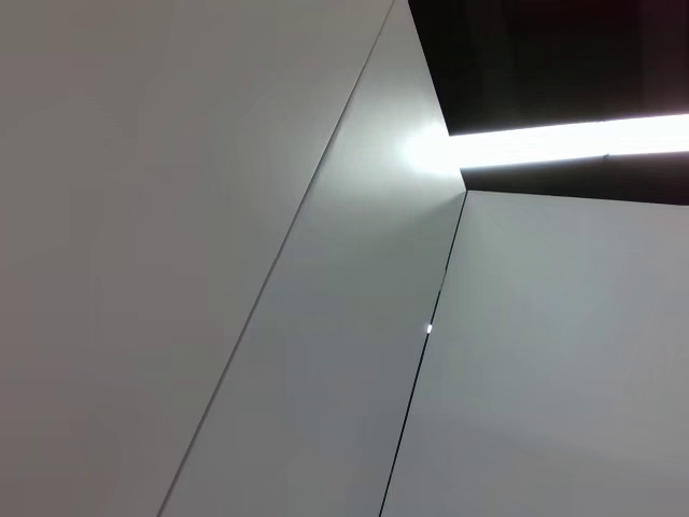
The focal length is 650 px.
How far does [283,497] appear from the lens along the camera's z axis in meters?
0.651

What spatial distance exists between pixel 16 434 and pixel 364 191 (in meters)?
0.485

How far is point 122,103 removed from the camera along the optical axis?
1.401 feet

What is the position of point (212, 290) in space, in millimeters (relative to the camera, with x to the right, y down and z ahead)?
(-100, 23, 524)

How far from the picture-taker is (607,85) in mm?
2401

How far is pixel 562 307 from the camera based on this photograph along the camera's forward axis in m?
0.968

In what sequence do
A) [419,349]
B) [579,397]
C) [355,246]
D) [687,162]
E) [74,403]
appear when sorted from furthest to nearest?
1. [687,162]
2. [419,349]
3. [579,397]
4. [355,246]
5. [74,403]

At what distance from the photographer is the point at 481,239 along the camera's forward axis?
43.48 inches

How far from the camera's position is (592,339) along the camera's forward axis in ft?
3.018

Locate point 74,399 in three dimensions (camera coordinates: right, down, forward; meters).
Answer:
(-0.163, 0.086, 0.411)

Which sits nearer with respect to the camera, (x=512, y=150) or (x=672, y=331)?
(x=672, y=331)

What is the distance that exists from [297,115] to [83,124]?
25.5 centimetres

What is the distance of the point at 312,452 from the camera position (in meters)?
0.703

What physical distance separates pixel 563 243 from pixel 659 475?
14.69 inches

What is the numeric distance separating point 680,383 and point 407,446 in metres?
0.367

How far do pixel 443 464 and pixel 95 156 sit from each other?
0.669 meters

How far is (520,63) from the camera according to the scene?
2.455 m

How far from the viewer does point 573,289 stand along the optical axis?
0.978 m

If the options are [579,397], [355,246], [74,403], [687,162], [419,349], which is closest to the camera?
[74,403]

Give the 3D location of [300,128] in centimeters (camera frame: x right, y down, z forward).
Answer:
(-3.5, -12.7, 62.8)

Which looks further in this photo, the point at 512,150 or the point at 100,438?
the point at 512,150

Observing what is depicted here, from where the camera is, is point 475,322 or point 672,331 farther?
point 475,322

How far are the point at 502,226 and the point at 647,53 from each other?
4.793ft
